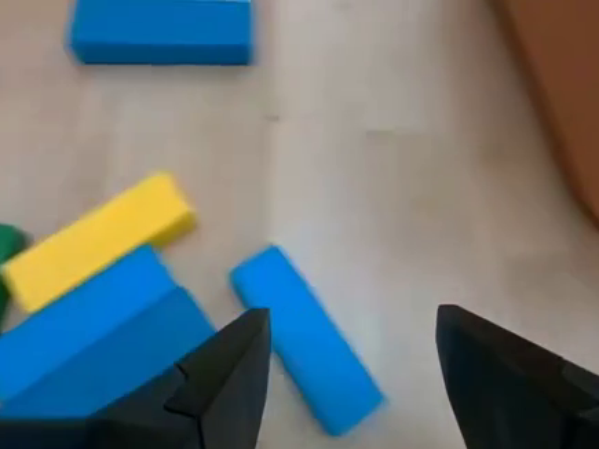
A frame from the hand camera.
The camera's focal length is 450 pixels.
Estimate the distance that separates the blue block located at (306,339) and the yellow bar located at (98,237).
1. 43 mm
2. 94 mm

2

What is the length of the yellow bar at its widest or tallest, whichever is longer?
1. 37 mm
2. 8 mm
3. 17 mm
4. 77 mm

4

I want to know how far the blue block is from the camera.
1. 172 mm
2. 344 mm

1

